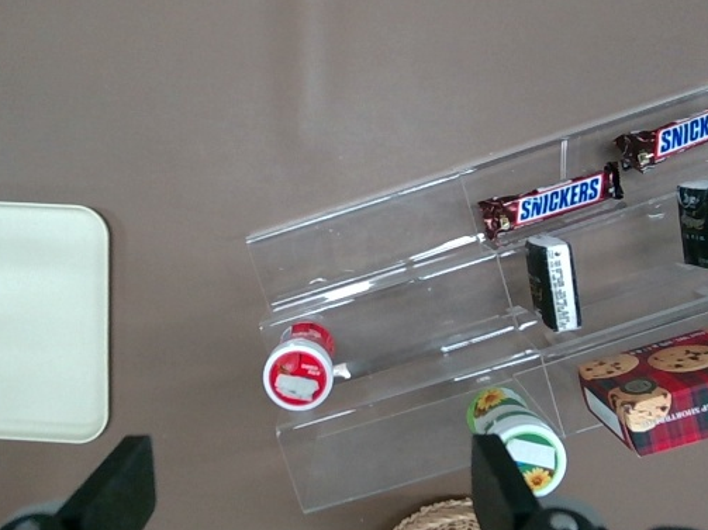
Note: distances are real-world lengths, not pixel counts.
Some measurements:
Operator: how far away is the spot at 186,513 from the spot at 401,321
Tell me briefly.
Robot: About 0.322 meters.
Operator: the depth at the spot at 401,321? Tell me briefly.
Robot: About 0.590 meters from the camera.
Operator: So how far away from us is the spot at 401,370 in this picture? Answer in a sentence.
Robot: I'd estimate 0.591 meters.
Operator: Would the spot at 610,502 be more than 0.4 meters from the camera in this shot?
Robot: yes
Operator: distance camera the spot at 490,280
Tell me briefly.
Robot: Around 0.582 meters.
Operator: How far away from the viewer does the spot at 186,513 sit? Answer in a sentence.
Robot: The camera is 0.629 meters from the spot at 186,513.
